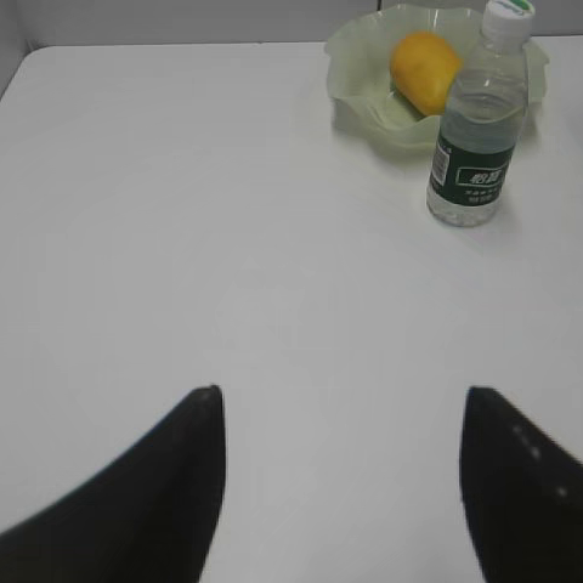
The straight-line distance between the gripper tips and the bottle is 34 centimeters.
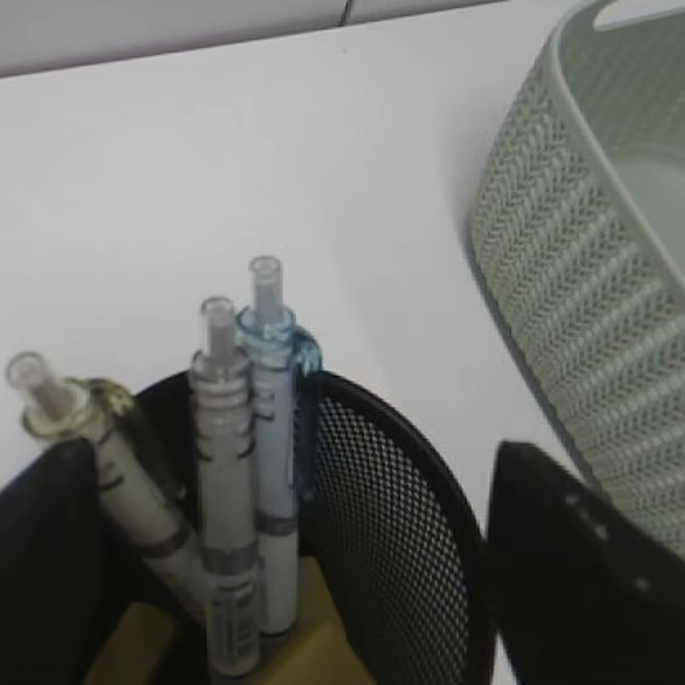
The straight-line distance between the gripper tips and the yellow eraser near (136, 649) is 9 centimeters.
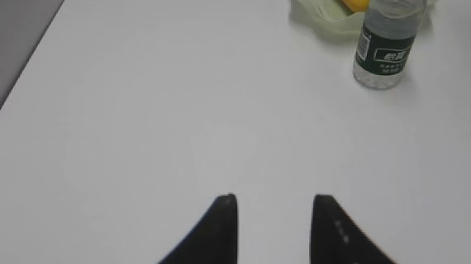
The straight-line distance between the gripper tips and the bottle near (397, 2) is 34 centimeters.
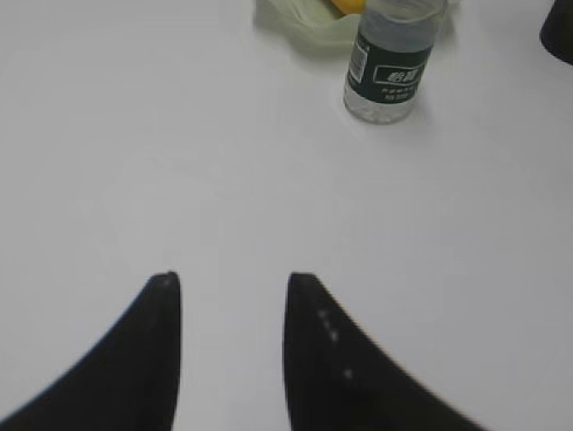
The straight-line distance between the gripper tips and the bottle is 34 centimeters.
